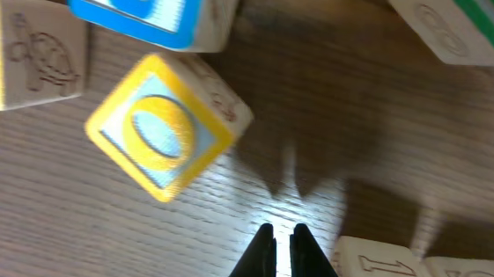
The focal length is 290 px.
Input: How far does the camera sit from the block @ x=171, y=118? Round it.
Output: Roughly 7 cm
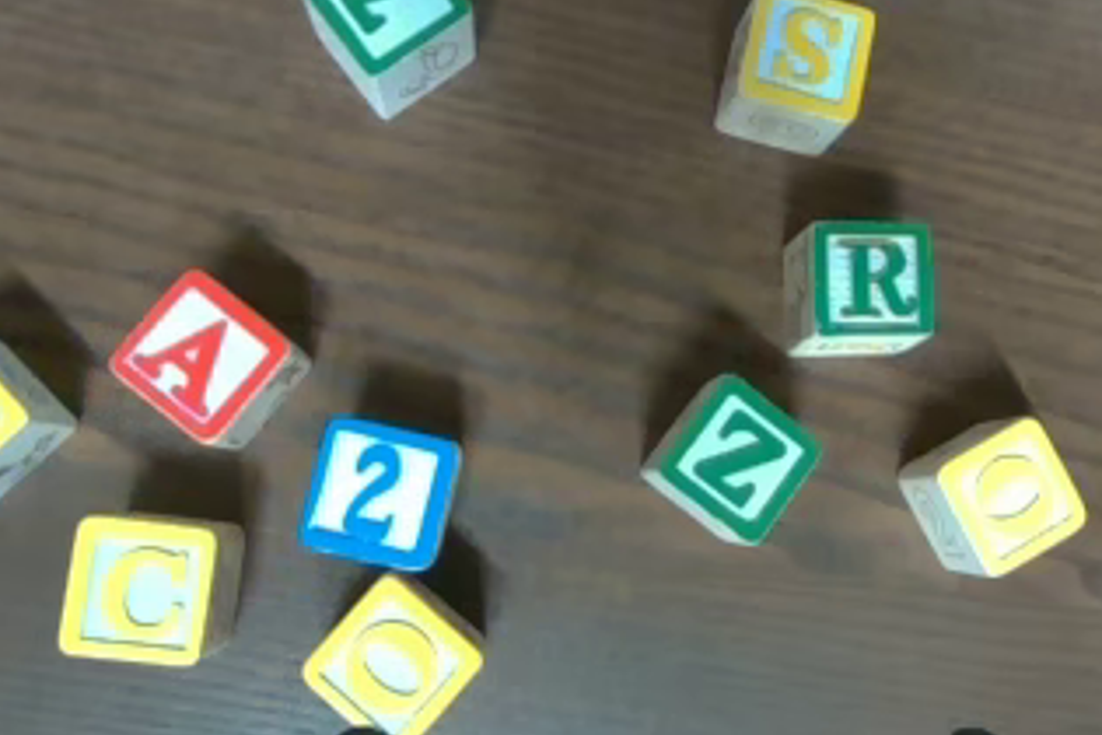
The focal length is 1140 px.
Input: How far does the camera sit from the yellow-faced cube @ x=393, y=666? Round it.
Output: Roughly 25 cm
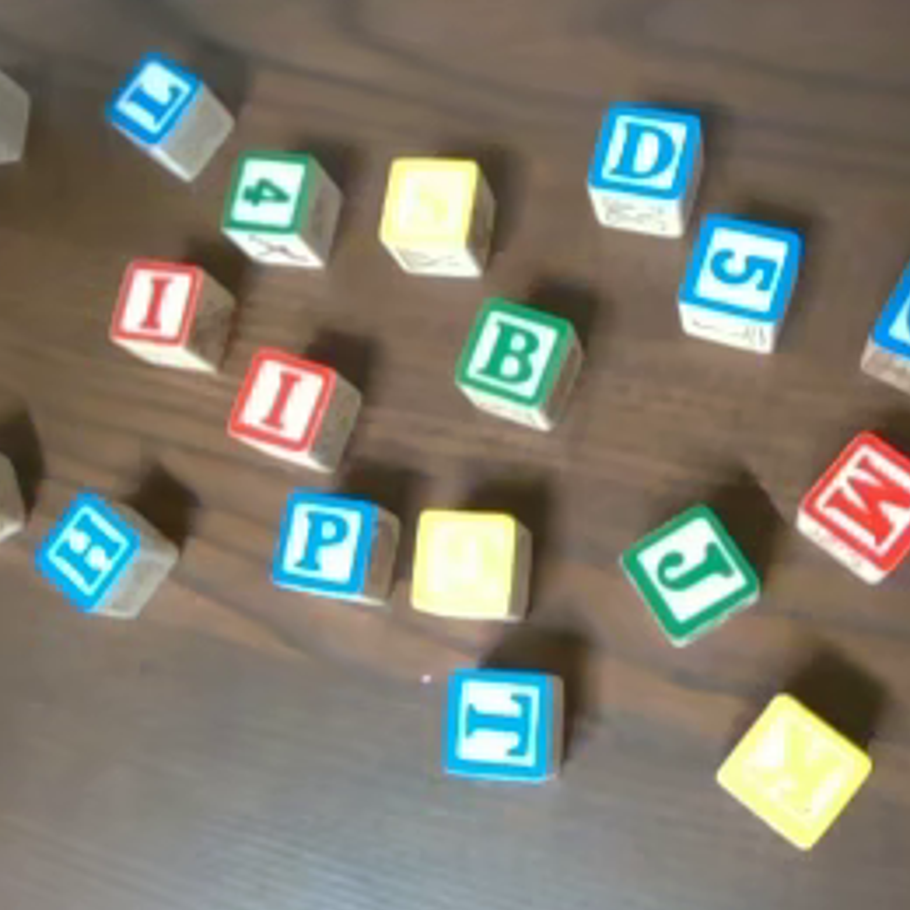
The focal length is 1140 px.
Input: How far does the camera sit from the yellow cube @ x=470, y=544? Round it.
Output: Roughly 35 cm
